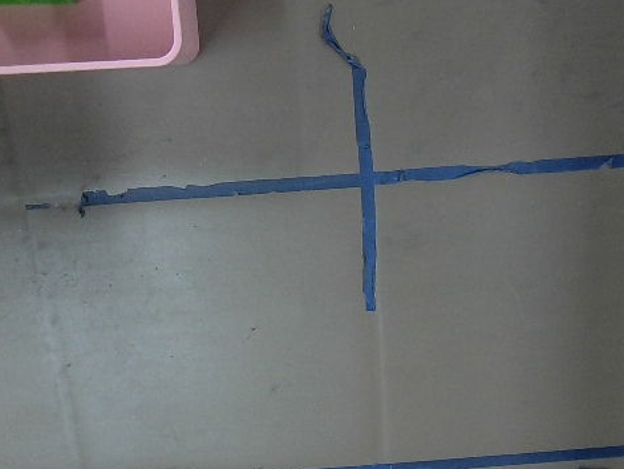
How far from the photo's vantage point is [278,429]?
1.627ft

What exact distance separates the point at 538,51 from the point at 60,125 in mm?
344

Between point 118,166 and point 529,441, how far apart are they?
38.9 cm

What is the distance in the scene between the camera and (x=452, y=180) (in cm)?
45.5

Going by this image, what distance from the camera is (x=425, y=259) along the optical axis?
1.533 ft

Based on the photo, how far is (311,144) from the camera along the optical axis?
0.452 meters

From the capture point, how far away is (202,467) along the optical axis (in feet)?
1.650

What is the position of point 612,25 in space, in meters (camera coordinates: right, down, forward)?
(0.212, -0.147, 0.433)

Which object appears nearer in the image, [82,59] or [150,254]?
[82,59]

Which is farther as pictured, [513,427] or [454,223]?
[513,427]

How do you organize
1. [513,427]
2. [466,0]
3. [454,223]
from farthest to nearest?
[513,427]
[454,223]
[466,0]

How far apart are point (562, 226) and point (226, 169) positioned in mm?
255

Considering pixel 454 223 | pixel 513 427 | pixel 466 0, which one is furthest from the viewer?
pixel 513 427

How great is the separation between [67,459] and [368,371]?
0.255 meters

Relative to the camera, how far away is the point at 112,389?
1.610 ft

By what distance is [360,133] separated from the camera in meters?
0.450

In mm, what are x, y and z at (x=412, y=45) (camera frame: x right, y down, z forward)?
(70, -132, 438)

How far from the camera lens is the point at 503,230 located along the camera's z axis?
1.516ft

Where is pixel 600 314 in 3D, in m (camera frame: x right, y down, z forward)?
(0.227, 0.062, 0.474)

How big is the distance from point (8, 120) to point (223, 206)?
0.162 metres

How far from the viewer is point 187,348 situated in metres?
0.483

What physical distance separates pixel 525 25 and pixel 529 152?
0.088 metres
